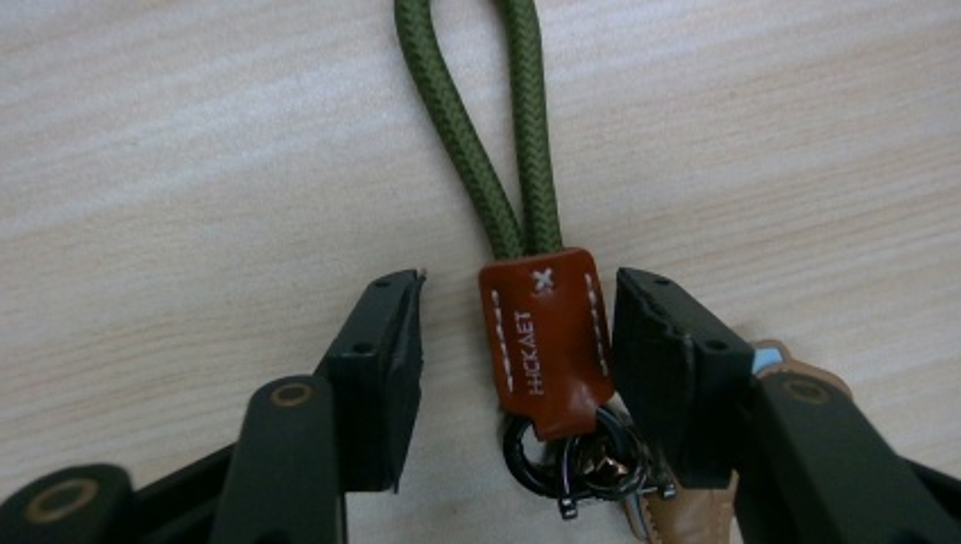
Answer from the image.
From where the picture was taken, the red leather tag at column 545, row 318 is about 10.0 cm away.
